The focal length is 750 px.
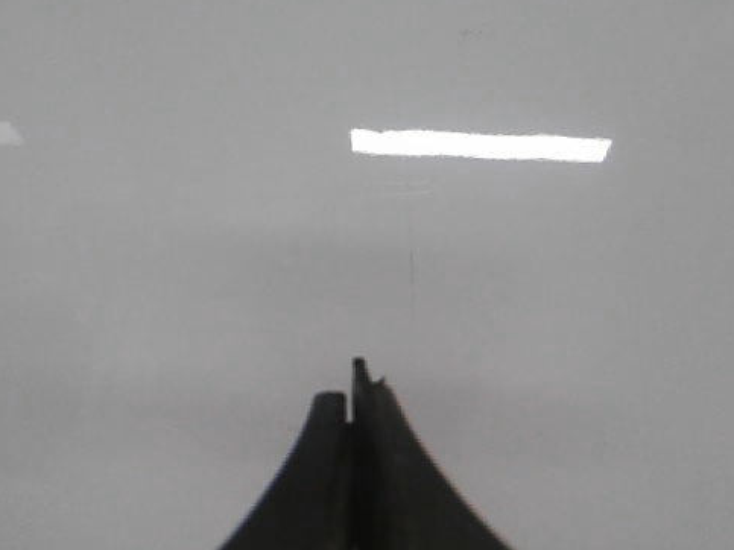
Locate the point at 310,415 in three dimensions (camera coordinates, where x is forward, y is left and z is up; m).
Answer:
(0.105, 0.008, -0.020)

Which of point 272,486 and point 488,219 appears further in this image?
point 488,219

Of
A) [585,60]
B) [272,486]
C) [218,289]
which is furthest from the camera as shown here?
[218,289]

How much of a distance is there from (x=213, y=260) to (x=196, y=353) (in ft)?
0.14

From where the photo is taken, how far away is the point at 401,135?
0.31 meters

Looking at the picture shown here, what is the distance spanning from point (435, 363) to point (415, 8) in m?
0.15

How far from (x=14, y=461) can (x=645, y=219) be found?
0.948 feet

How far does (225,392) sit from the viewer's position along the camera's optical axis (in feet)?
1.06

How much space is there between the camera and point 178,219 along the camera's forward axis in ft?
1.04

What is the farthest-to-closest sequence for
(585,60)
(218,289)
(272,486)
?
(218,289), (585,60), (272,486)

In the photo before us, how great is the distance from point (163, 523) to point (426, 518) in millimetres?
284

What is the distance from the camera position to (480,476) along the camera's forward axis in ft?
1.05

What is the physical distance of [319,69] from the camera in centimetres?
30.5

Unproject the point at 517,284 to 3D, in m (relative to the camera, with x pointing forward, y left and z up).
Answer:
(0.310, -0.062, -0.004)

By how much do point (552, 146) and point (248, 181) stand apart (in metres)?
0.13

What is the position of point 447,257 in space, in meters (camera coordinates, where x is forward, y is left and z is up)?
(0.310, -0.033, 0.007)

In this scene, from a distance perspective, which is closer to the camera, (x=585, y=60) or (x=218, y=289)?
(x=585, y=60)

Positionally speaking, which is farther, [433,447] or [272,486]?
[433,447]

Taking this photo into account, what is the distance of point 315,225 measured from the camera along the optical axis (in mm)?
313

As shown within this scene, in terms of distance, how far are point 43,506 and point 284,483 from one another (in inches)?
11.58

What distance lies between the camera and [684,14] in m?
0.29

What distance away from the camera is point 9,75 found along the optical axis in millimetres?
314

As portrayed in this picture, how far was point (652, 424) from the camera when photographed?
31.4 cm
